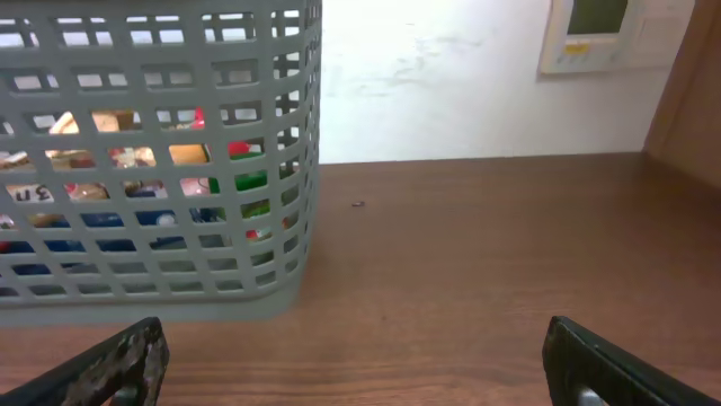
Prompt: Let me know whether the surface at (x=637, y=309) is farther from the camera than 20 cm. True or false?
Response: true

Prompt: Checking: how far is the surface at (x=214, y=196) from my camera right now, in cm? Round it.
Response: The depth is 24 cm.

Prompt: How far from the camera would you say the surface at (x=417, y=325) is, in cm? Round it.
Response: It's about 32 cm away.

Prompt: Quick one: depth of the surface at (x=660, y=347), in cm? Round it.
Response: It's 29 cm away.

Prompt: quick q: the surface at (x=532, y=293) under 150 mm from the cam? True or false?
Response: false

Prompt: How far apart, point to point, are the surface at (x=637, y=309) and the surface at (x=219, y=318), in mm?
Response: Just about 373 mm.

